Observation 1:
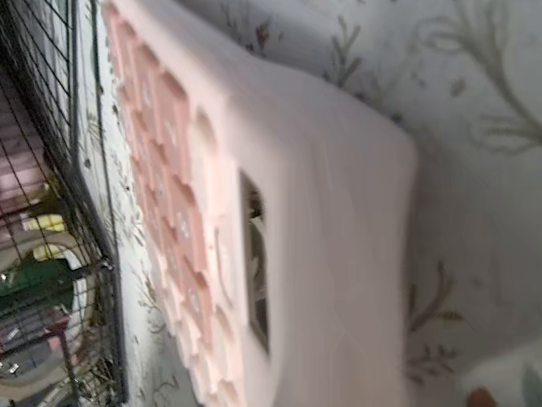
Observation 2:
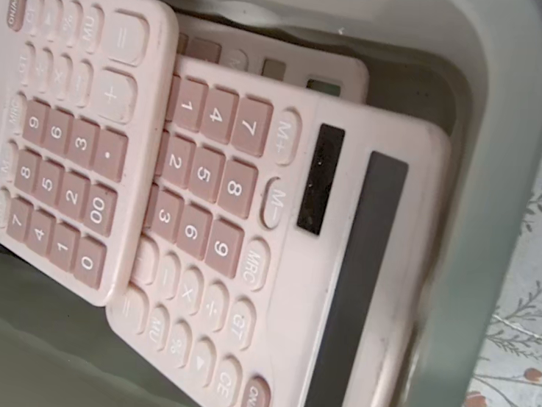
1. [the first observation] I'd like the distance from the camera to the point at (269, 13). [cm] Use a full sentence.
The distance between the lens and the point at (269, 13) is 10.7 cm.
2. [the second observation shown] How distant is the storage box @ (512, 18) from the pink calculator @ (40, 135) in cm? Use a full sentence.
A string stretched from the pink calculator @ (40, 135) to the storage box @ (512, 18) would measure 20.0 cm.
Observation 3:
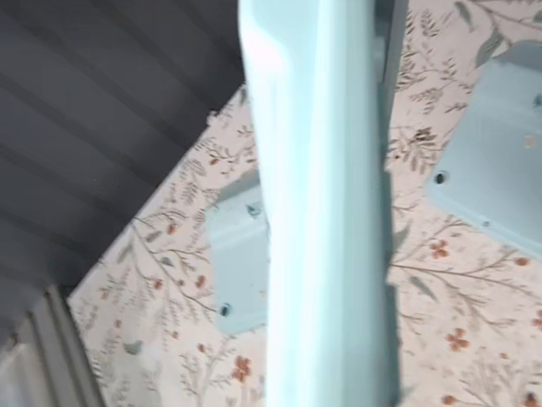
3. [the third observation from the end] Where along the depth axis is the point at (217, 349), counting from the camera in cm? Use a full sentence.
The image puts the point at (217, 349) at a depth of 12.7 cm.
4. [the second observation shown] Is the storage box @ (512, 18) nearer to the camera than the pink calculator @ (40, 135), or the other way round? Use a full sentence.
Of the pink calculator @ (40, 135) and the storage box @ (512, 18), the camera is closer to the storage box.
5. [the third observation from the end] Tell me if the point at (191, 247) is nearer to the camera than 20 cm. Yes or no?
yes
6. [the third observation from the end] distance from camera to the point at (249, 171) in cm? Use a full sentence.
The camera sees the point at (249, 171) at a depth of 7.8 cm.
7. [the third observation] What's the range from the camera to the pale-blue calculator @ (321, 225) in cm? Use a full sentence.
In camera coordinates, the pale-blue calculator @ (321, 225) has a depth of 6.0 cm.
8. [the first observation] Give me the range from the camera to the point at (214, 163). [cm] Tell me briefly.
The depth of the point at (214, 163) is 9.5 cm.
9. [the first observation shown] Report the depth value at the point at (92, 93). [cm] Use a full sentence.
The camera sees the point at (92, 93) at a depth of 23.9 cm.
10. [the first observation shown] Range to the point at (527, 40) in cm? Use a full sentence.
Relative to the camera, the point at (527, 40) sits at a depth of 6.1 cm.
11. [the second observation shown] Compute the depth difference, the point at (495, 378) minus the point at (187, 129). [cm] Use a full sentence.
Taking the point at (187, 129) as the reference, the point at (495, 378) is farther away by 4.0 cm.
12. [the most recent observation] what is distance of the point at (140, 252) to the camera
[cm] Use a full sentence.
The image puts the point at (140, 252) at a depth of 55.2 cm.
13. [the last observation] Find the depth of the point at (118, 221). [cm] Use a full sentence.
Relative to the camera, the point at (118, 221) sits at a depth of 61.8 cm.
